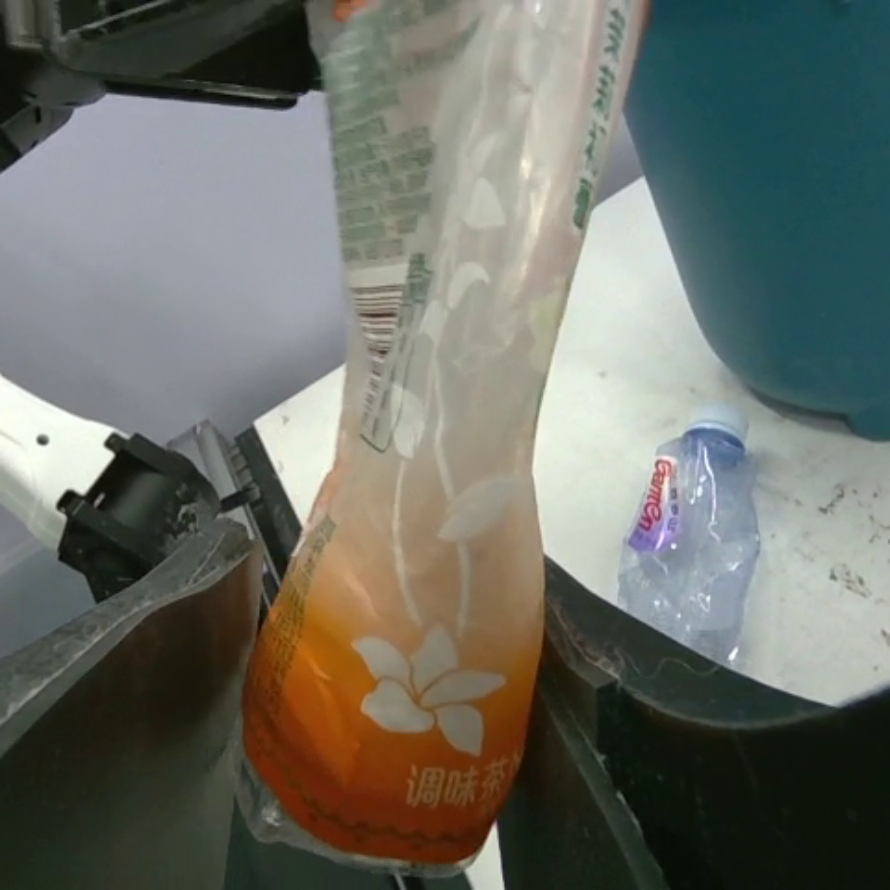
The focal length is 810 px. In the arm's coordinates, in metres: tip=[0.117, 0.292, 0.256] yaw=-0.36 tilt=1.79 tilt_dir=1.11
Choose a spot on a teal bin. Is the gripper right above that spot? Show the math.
Teal bin: pixel (887, 143)
Where the gripper would land: below the picture
Error right in the picture ≈ 0.190 m
Error up in the picture ≈ 0.217 m
Picture right, in the arm's axes = (cos(yaw), sin(yaw)) = (cos(-0.36), sin(-0.36)) = (0.936, -0.352)
Picture up, in the arm's axes = (-sin(yaw), cos(yaw)) = (0.352, 0.936)
Move = error right × picture right + error up × picture up = 0.190 × (0.936, -0.352) + 0.217 × (0.352, 0.936) = (0.254, 0.136) m
Target = tip + move = (0.117, 0.292) + (0.254, 0.136) = (0.371, 0.428) m
Distance to move = √(0.254² + 0.136²) = 0.288 m
Lined up (within 0.02 m)? 0.288 ≥ 0.02, so no
